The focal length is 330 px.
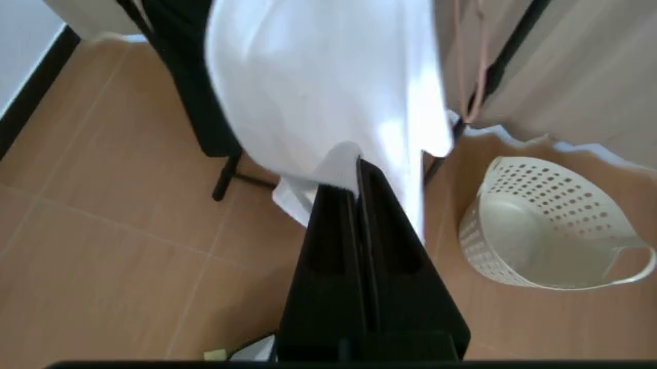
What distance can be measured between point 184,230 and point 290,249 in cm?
43.7

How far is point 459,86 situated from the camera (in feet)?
3.928

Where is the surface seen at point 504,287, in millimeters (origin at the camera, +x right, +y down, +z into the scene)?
(660, 377, 1217)

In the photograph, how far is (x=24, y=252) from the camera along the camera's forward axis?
1328mm

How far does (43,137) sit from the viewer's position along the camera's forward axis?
1.520 meters

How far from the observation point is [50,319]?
123.7 cm

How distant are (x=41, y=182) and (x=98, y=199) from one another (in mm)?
279

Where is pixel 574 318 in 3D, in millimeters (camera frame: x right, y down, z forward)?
(885, 472, 1170)

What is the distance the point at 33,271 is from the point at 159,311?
21.38 inches

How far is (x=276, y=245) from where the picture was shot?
1310 mm

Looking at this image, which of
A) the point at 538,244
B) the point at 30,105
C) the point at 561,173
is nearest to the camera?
the point at 561,173

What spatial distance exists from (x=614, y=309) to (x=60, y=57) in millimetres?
2564

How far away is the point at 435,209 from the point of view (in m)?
1.329

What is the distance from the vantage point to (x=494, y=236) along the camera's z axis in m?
1.260

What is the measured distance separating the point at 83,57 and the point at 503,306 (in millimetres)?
2200

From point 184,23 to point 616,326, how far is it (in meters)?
1.569

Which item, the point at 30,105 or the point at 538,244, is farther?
the point at 30,105

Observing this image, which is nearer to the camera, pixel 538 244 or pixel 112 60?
pixel 538 244

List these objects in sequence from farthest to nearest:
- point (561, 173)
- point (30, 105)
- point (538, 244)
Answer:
point (30, 105)
point (538, 244)
point (561, 173)

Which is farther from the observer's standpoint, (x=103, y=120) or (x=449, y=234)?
(x=103, y=120)

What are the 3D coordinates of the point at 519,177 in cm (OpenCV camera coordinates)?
(67.5, -2.3, 114.7)

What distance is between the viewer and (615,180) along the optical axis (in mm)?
1341

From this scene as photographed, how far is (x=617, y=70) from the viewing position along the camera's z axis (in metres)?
0.955
